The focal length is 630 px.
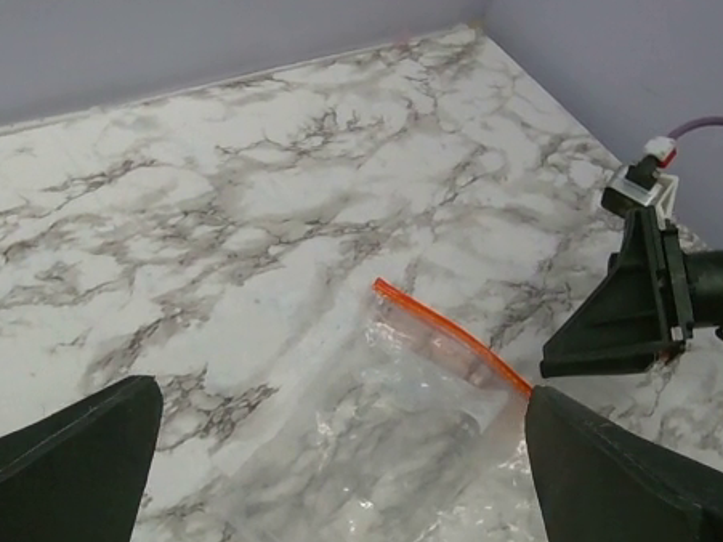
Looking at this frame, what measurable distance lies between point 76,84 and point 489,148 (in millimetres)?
439

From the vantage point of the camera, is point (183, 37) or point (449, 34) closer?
point (183, 37)

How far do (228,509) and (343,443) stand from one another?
9.9cm

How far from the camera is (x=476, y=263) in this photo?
0.62 metres

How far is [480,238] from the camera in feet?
2.12

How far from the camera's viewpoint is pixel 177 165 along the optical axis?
1.944ft

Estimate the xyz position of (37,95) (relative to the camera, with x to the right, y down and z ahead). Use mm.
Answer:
(-287, -155, 568)

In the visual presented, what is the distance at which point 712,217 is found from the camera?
0.76 metres

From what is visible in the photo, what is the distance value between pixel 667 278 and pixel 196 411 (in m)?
0.34

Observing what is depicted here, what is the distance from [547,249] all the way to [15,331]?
0.50 metres

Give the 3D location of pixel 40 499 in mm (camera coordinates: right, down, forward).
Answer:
(-49, 35, 93)

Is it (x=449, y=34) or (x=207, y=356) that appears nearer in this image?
(x=207, y=356)

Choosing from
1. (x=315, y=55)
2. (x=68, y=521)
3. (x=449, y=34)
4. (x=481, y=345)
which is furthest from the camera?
(x=449, y=34)

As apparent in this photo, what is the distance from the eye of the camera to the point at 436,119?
0.75m

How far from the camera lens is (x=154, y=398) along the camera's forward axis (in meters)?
0.15

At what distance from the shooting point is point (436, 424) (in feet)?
1.65

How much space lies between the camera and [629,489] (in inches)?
3.47

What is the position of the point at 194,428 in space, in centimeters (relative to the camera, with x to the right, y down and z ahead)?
(-12.0, 11.4, 44.5)

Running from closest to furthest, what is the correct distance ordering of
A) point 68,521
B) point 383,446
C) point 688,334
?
point 68,521
point 688,334
point 383,446

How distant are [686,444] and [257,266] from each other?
0.42 meters

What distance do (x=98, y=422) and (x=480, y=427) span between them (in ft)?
1.43

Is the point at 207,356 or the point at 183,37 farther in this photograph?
the point at 183,37

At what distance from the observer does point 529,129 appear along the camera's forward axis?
30.99 inches
